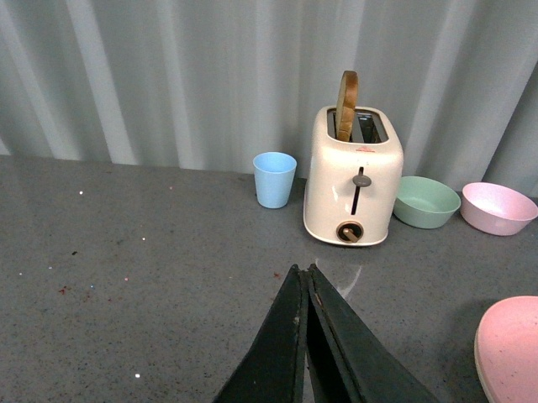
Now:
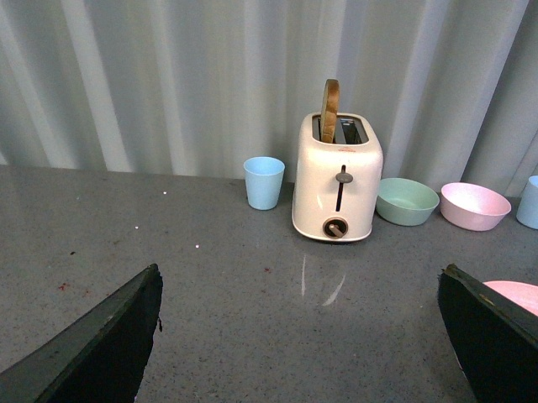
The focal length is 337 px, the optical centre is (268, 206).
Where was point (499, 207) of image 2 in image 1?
[525, 212]
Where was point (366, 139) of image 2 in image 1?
[386, 137]
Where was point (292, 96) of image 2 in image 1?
[306, 88]
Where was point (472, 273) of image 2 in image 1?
[494, 283]
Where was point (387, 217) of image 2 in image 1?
[404, 218]
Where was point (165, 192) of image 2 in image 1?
[171, 187]
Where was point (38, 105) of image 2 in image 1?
[39, 94]
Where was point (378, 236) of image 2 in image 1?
[394, 239]
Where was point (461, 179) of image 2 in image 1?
[483, 177]
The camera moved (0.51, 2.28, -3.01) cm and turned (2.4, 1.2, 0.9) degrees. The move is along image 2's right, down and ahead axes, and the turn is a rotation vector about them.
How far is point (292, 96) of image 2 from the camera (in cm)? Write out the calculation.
Match in image 1: (306, 88)
Lens distortion: small
Corrected for the turn = (306, 88) rotated by (-2.4, -1.2, -0.9) degrees = (297, 103)
Disparity in y = 103 − 96 = 7 px, too small to triangulate
Depth by eye ≈ 67.3 cm
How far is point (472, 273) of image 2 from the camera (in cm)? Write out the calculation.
Match in image 1: (494, 283)
Lens distortion: small
Corrected for the turn = (494, 283) rotated by (-2.4, -1.2, -0.9) degrees = (487, 293)
Disparity in y = 293 − 273 = 20 px
Pixels from centre = 293 − 206 = 87 px
Depth = (focal length × move down − pixels from centre × move ahead) / disparity = (337 × 2.28 − 87 × (-3.01)) / 20 = (768.36 − (-261.87)) / 20 = 1030.23 / 20 = 51.5 cm
